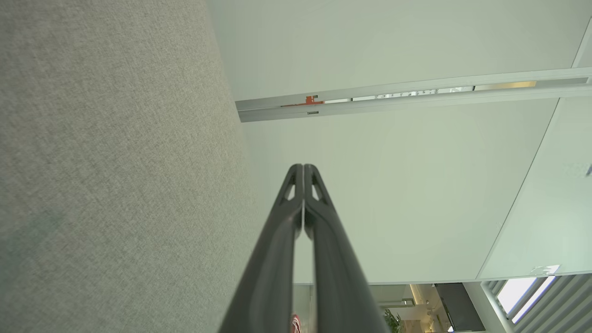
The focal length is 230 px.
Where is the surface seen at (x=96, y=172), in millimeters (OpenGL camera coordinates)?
(-131, -8, -145)

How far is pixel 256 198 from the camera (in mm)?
446

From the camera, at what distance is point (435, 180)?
2.623 ft

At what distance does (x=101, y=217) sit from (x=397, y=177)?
83.0cm

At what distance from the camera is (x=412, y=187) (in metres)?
0.825

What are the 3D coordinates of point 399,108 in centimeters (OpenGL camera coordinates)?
(31.6, 15.3, -68.0)

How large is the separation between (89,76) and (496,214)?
1.187m

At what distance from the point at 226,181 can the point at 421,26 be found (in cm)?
61.1

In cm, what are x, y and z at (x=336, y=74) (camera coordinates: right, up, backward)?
(12.0, 24.5, -64.9)

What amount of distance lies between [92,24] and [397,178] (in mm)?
853

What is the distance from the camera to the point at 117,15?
16.6 cm

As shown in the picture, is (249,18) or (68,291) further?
(249,18)

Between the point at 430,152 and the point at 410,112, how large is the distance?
0.554 feet

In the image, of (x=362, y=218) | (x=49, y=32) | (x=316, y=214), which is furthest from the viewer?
(x=362, y=218)

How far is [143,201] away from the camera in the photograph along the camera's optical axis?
179 mm

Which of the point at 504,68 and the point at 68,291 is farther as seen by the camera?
the point at 504,68

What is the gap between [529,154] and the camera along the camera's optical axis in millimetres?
705

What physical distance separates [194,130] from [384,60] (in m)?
0.565

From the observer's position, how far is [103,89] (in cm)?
15.2

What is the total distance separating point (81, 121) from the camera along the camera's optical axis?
13.7 centimetres

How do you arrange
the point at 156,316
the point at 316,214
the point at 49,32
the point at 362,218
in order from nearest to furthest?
the point at 316,214 → the point at 49,32 → the point at 156,316 → the point at 362,218

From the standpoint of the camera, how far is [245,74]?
0.670 meters

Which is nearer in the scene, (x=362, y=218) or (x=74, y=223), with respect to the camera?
(x=74, y=223)
